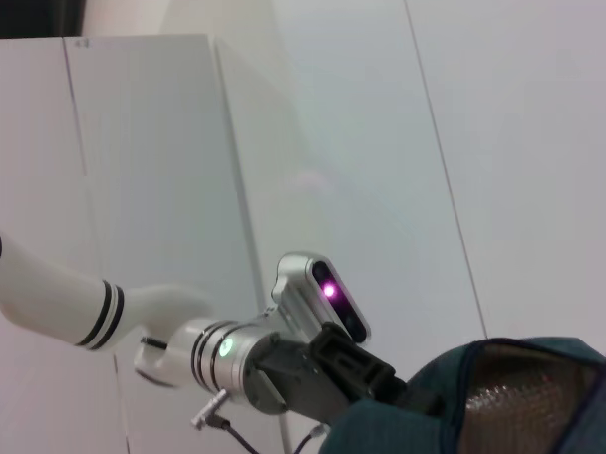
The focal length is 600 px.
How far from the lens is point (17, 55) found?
1482 mm

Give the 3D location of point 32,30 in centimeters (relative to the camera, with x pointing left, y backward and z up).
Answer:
(171.8, -388.4, 125.2)

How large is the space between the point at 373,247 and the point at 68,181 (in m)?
0.852

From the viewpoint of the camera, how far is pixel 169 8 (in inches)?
70.35

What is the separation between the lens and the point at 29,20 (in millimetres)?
3832

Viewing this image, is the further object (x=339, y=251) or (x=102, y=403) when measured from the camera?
(x=102, y=403)

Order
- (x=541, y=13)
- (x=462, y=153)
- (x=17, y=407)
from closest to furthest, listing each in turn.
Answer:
(x=541, y=13)
(x=462, y=153)
(x=17, y=407)

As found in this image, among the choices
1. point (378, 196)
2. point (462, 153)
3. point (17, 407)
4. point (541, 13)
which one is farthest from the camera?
point (17, 407)

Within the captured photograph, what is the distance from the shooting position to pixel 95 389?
140.4 cm

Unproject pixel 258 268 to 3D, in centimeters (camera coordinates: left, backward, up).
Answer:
(10.5, -142.7, -9.8)

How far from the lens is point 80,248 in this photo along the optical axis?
1.440m

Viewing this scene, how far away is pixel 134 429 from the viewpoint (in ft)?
4.611

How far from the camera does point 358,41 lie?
916mm

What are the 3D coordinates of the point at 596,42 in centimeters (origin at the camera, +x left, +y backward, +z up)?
(-27.6, -57.0, 17.4)

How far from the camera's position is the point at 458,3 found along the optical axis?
2.349ft

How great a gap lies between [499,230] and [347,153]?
1.128 ft

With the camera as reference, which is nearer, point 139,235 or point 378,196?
point 378,196

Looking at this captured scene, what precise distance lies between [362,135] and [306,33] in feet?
0.807

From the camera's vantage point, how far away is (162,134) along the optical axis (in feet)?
4.952

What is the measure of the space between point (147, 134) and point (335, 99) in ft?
2.202

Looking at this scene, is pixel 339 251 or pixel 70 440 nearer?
pixel 339 251

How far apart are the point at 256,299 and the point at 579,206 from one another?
3.213 ft

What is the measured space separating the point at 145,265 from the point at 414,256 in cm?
80.5
